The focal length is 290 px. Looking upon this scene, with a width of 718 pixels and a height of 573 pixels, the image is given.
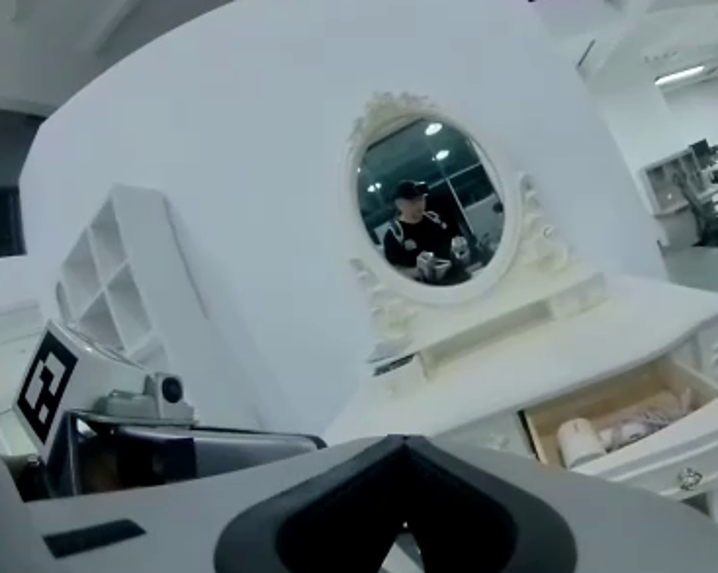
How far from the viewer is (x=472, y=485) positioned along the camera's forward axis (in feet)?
0.231

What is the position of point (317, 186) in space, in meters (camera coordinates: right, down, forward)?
(-0.146, -0.340, 0.996)

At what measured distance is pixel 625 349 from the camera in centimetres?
41.0

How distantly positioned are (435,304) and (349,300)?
28.9cm

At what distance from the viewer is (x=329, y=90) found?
94.6 cm

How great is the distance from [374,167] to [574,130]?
0.666 m

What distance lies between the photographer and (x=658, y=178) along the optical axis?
248.1 cm

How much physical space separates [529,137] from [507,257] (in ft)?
1.269

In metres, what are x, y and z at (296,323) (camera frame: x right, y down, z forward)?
(-0.229, 0.134, 1.084)

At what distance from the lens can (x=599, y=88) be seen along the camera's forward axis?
2.610m

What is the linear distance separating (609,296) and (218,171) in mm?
1438

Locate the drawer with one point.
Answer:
(713, 431)

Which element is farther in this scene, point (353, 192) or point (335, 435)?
point (353, 192)

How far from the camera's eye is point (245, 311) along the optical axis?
115.8 cm

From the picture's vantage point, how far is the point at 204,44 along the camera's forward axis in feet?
3.675

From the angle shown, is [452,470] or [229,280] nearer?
[452,470]

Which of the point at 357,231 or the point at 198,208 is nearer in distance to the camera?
the point at 357,231

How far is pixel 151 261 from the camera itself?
111.7 centimetres
